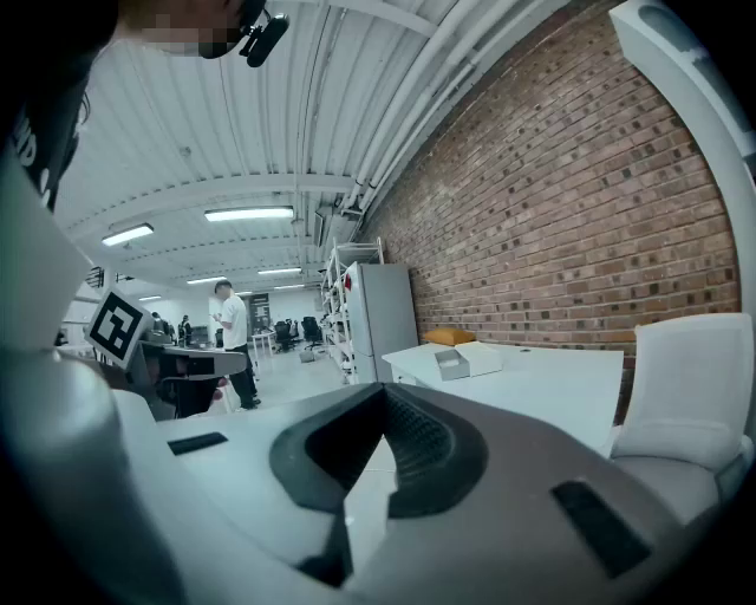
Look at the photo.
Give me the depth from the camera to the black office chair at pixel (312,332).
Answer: 4.628 m
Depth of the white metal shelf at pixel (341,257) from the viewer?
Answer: 2.263 m
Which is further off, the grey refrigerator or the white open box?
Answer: The grey refrigerator
